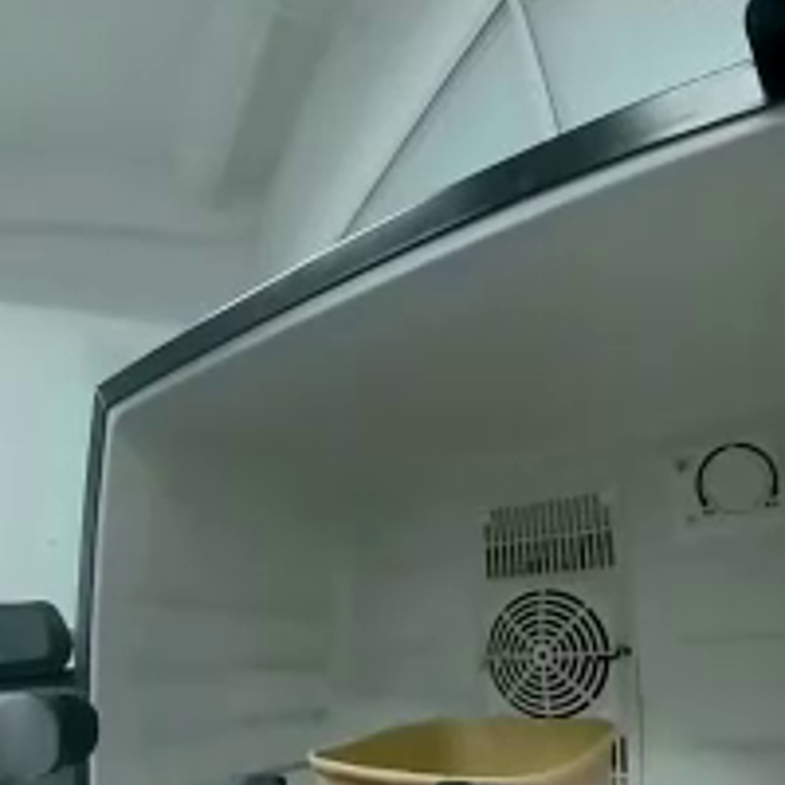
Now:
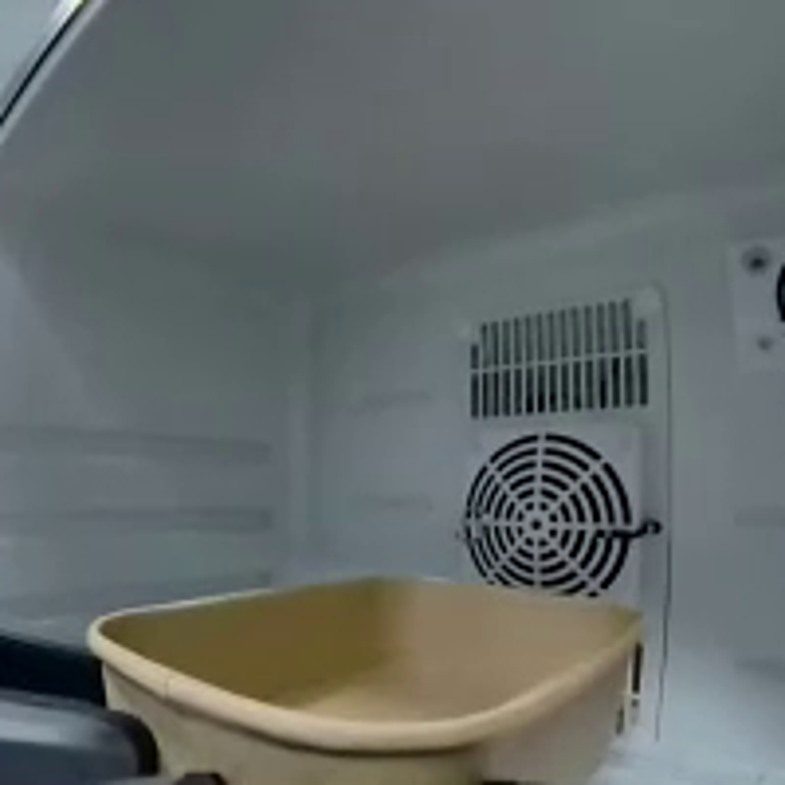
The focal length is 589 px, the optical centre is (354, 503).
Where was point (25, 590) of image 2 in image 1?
[146, 718]
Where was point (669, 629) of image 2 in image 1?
[644, 724]
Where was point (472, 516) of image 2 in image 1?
[494, 651]
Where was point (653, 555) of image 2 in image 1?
[627, 670]
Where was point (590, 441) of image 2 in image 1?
[577, 593]
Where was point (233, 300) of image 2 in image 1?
[297, 492]
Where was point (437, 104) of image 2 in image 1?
[474, 388]
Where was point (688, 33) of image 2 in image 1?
[629, 352]
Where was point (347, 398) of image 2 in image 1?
[385, 566]
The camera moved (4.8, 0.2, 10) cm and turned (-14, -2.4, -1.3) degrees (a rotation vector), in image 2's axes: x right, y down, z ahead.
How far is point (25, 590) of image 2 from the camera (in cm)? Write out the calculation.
Same point in image 1: (146, 718)
Lens distortion: too large to triangulate
Depth: about 26.1 cm
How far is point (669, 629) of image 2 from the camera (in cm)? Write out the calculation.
Same point in image 1: (644, 724)
Lens distortion: too large to triangulate
Depth: about 22.7 cm
